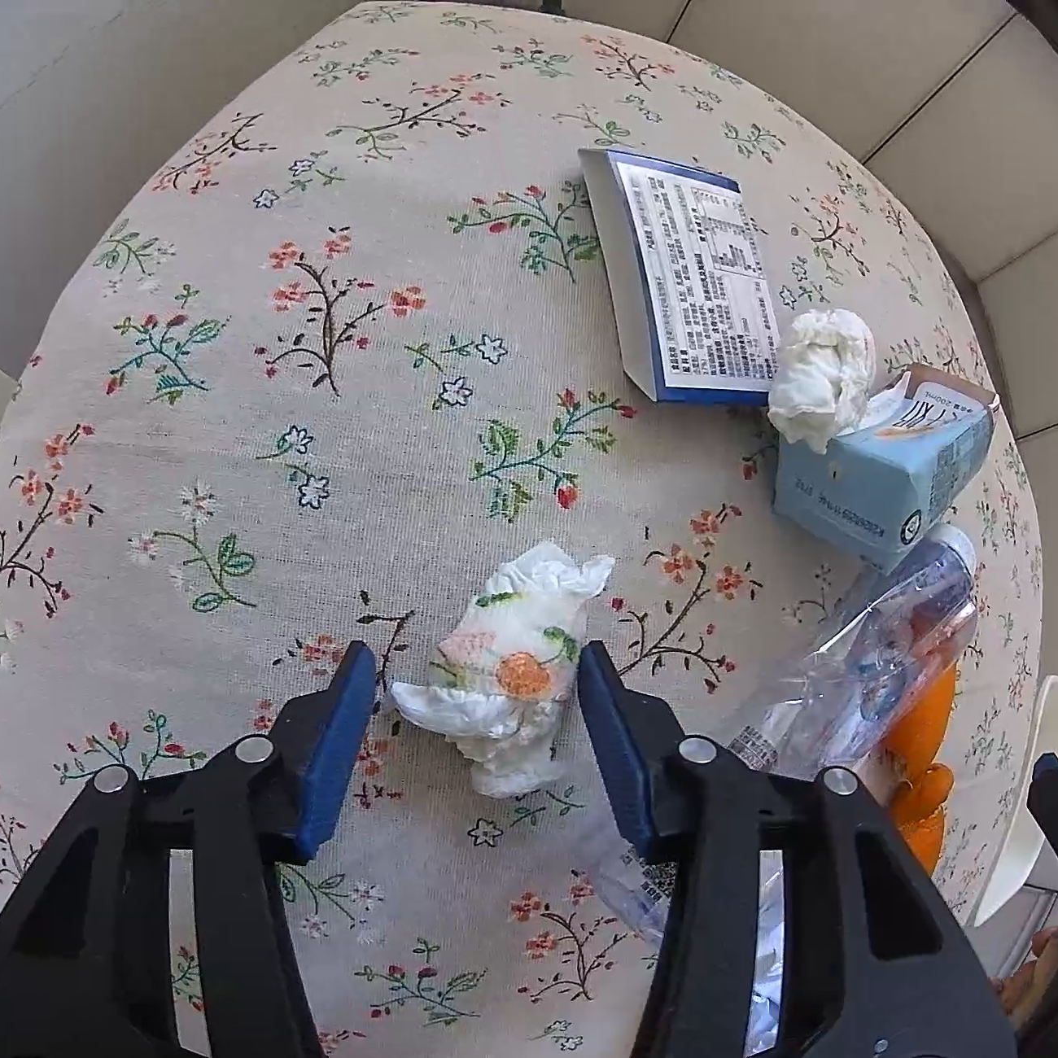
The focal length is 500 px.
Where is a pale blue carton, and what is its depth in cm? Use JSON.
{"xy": [884, 483], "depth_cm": 10.2}
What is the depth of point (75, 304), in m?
0.122
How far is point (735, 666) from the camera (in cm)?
14.0
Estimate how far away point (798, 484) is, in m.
0.132
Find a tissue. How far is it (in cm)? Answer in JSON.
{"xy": [504, 670], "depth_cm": 10.2}
